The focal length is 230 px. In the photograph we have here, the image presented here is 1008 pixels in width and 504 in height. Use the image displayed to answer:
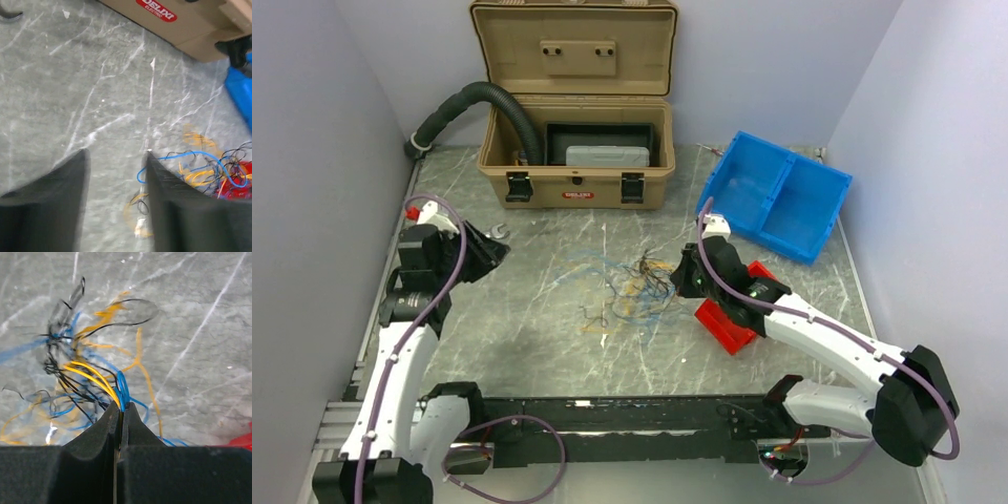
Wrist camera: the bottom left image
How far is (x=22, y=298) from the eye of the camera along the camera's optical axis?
33.9cm

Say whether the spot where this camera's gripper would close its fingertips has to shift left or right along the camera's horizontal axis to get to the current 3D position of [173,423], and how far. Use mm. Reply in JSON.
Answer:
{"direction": "right", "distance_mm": 56}

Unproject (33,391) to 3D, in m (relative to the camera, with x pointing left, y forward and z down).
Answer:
(0.132, 0.330, 0.020)

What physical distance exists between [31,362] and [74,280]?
130 mm

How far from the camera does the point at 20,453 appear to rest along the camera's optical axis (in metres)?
0.033

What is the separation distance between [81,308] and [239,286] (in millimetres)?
191

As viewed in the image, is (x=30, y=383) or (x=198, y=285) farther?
(x=30, y=383)

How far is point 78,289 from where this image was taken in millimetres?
304

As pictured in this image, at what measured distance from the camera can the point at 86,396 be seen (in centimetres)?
29.9

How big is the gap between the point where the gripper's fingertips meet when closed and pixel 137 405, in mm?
126

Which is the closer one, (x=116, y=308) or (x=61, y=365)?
(x=116, y=308)

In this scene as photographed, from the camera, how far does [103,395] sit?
0.950 ft

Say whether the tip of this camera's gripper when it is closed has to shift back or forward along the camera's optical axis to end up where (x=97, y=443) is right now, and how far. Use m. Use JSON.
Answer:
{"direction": "back", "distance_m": 0.070}

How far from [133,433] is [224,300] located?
0.208 metres

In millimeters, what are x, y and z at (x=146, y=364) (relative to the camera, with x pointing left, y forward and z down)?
(-25, 269, -16)

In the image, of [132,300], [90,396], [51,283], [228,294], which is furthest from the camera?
[51,283]

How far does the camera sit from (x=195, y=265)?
0.249 m

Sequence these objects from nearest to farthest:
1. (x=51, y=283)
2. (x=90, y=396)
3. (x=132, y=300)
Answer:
(x=132, y=300)
(x=90, y=396)
(x=51, y=283)

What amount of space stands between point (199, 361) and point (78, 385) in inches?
6.16

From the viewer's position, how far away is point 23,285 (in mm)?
338

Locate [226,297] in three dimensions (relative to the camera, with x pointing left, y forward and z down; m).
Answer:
(-0.107, 0.237, -0.085)

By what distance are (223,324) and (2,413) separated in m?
0.332

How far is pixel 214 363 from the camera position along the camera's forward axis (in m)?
0.241

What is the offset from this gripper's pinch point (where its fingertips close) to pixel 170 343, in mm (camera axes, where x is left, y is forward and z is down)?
(-53, 109, -57)

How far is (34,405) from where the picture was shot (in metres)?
0.329

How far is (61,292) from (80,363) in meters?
0.102

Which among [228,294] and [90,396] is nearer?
[228,294]
